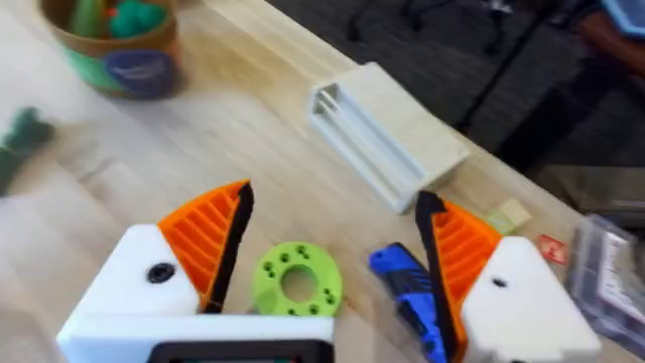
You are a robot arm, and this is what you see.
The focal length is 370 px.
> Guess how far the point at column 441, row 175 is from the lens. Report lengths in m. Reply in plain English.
Somewhere near 0.434 m.
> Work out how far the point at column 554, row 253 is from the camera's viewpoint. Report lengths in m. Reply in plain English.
Approximately 0.422 m.
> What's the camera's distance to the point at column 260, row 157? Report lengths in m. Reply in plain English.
The point at column 260, row 157 sits about 0.454 m away.
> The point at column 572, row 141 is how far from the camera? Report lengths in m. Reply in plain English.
About 1.897 m.
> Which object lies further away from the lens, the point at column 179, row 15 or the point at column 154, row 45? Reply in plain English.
I think the point at column 179, row 15.
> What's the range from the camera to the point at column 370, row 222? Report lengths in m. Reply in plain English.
It's roughly 0.434 m from the lens.
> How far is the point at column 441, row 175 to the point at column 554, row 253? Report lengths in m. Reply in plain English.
Just about 0.154 m.
